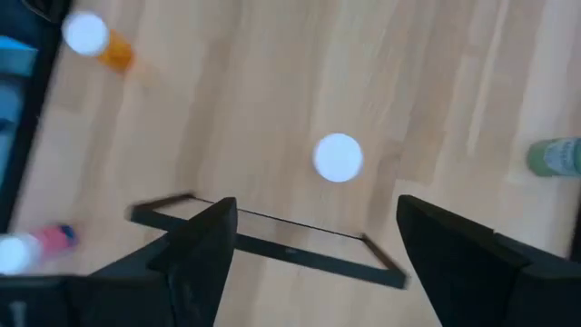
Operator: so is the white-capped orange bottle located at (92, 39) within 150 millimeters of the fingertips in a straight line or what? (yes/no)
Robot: no
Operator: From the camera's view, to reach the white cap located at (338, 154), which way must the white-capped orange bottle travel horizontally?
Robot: right
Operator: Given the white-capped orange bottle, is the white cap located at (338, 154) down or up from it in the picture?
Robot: down
